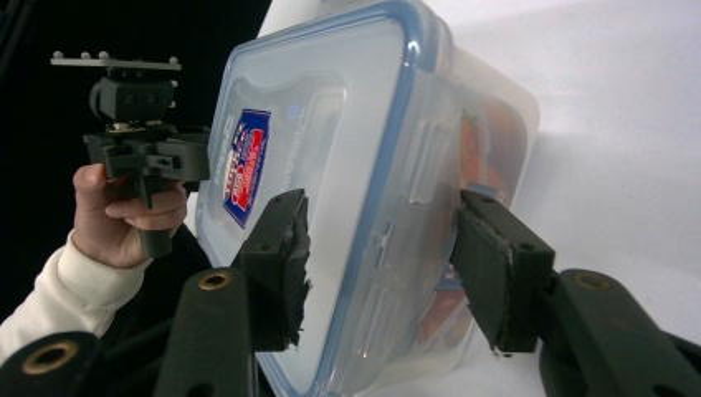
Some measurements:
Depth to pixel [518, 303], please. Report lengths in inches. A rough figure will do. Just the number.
3

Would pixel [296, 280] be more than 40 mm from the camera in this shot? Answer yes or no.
Yes

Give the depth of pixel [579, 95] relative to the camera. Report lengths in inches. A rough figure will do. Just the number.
6

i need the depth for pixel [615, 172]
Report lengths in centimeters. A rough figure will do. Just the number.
12

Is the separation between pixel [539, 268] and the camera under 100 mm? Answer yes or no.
Yes

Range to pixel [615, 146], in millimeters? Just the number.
126

